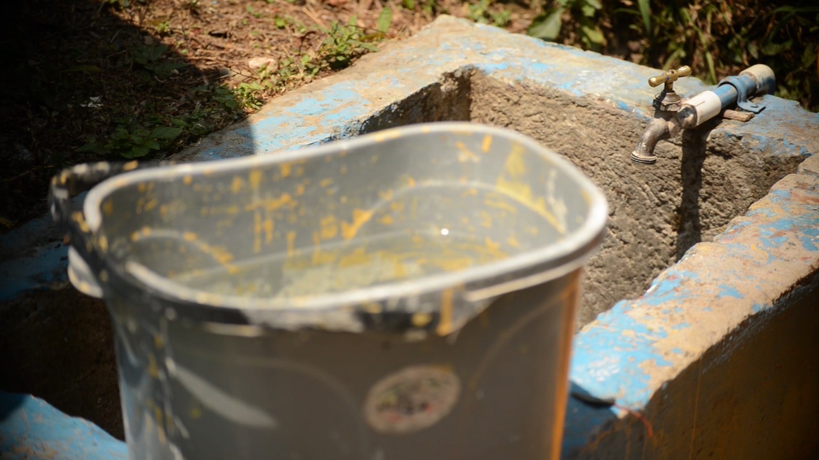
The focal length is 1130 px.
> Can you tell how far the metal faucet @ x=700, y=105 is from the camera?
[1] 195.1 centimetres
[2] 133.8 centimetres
2
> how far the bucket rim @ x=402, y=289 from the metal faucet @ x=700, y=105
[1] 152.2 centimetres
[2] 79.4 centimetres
2
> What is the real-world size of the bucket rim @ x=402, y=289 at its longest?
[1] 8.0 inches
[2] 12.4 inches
2
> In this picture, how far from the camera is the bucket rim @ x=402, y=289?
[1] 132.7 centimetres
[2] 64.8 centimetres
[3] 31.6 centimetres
2
